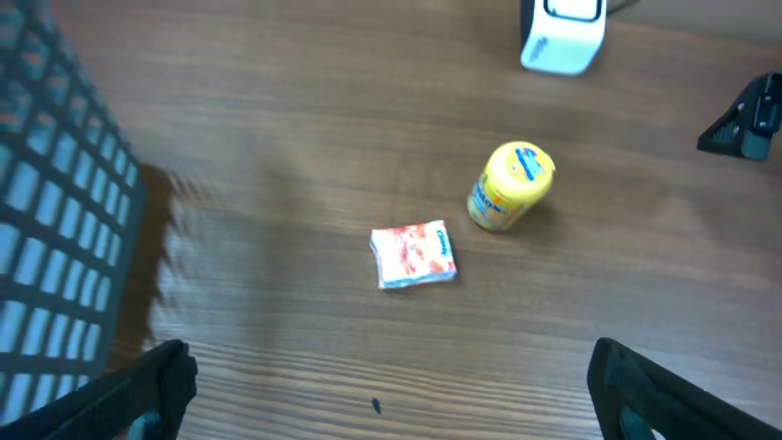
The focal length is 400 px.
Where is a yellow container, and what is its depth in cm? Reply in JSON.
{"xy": [515, 181], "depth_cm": 33.9}
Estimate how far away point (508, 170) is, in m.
0.342
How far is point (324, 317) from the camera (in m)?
0.366
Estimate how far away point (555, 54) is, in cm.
48.8
